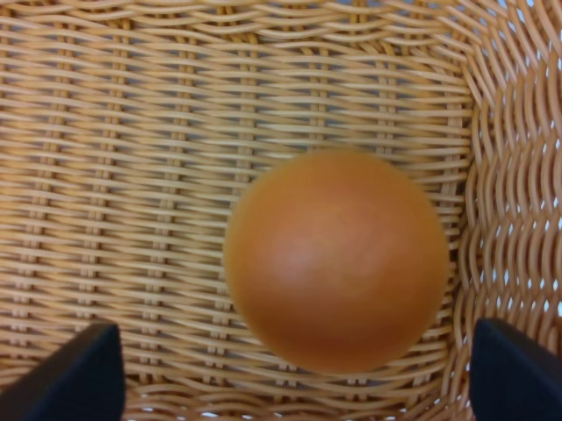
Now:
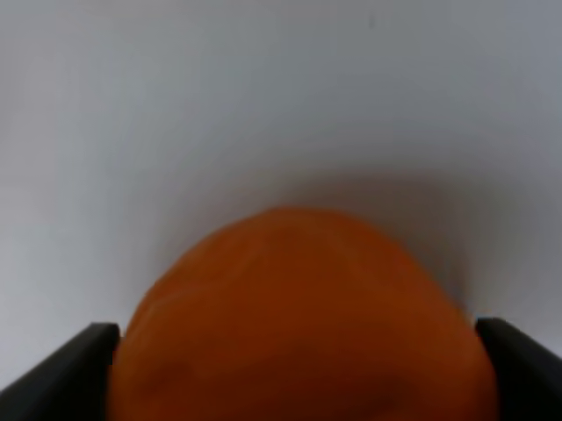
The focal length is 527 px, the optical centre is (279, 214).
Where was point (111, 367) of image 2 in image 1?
on the gripper
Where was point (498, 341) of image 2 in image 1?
on the gripper
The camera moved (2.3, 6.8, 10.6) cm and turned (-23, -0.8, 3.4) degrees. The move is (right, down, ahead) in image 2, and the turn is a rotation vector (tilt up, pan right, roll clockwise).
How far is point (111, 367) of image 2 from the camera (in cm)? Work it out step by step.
Same point in image 1: it moves with the camera, so can't triangulate
Estimated depth ≈ 11.0 cm
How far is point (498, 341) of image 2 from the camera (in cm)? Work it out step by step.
Same point in image 1: it moves with the camera, so can't triangulate
Estimated depth ≈ 10.4 cm
